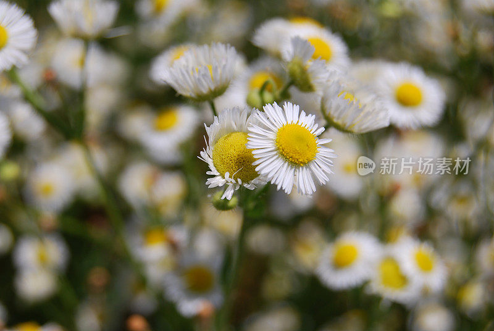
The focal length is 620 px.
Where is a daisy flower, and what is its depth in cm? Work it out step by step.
Location: (290, 148)
Opposite edges: (259, 111), (315, 190)
Span in the image = sqrt((315 - 259)**2 + (190 - 111)**2) = 97 px
Actual span ~ 2.1 cm
Depth = focal length * actual span / span in the image = 620 * 2.1 / 97 = 13.4 cm
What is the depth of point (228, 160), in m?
0.135
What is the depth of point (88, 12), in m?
0.186
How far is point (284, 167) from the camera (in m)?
0.135
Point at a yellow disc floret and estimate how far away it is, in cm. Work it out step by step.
Location: (234, 157)
Opposite edges: (222, 136), (248, 181)
Span in the image = sqrt((248 - 222)**2 + (181 - 136)**2) = 52 px
Actual span ~ 1.1 cm
Depth = focal length * actual span / span in the image = 620 * 1.1 / 52 = 13.1 cm
